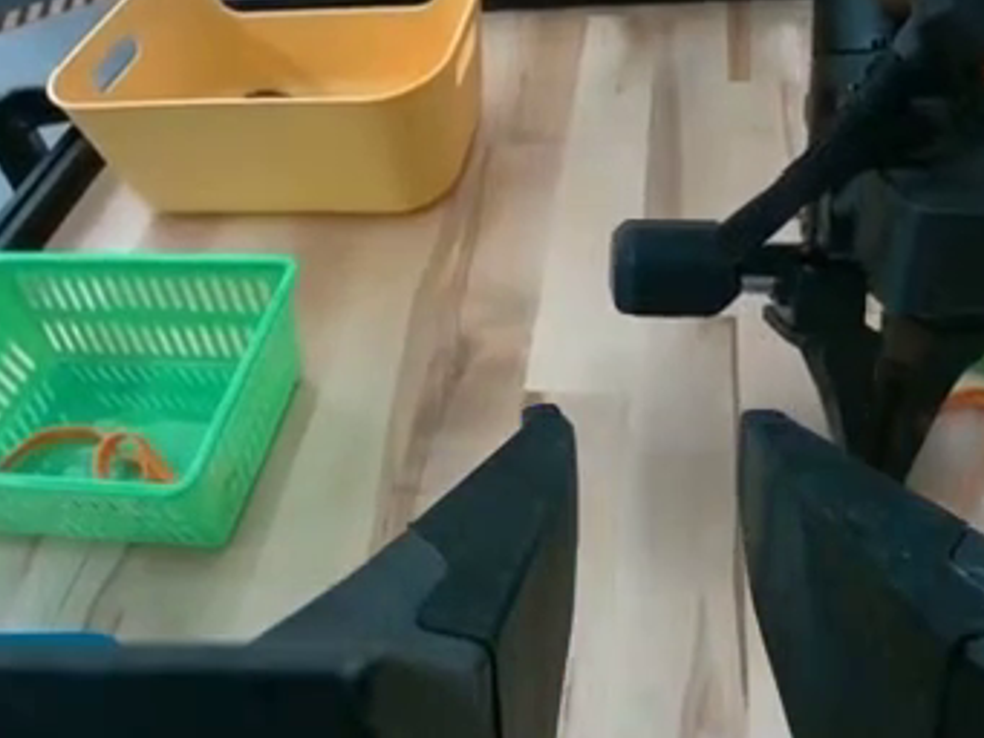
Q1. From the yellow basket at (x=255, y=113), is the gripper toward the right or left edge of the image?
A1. Right

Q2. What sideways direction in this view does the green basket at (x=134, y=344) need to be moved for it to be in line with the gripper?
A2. Right

